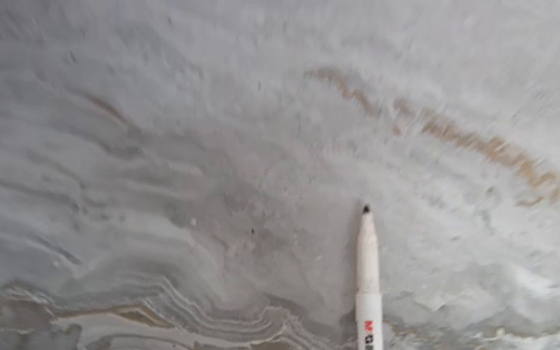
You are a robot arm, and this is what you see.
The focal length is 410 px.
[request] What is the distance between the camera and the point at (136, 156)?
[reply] approximately 7.6 inches
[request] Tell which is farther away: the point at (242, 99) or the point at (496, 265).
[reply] the point at (242, 99)
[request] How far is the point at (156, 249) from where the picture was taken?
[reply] approximately 7.1 inches
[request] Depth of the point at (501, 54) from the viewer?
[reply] approximately 6.9 inches
